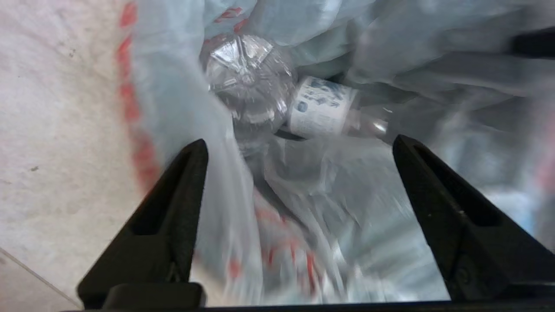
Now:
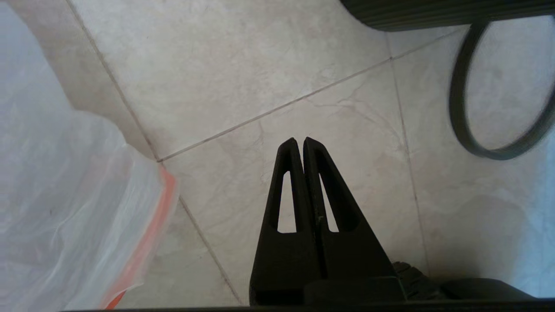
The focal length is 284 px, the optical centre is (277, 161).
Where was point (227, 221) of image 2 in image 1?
out of view
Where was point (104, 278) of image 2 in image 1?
out of view
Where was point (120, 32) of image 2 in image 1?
[84, 270]
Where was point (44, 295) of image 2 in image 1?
out of view
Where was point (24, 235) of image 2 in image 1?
out of view
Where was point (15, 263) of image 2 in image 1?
out of view
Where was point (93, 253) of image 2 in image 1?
out of view
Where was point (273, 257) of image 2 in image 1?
on the gripper
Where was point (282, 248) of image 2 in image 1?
on the gripper
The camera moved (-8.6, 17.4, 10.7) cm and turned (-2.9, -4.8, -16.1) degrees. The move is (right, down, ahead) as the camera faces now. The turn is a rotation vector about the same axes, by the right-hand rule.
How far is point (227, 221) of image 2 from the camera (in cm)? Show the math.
Same point in image 1: out of view, so can't triangulate
Depth by eye ≈ 36.3 cm
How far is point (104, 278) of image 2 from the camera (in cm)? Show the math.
Same point in image 1: out of view, so can't triangulate
Depth by eye ≈ 20.9 cm
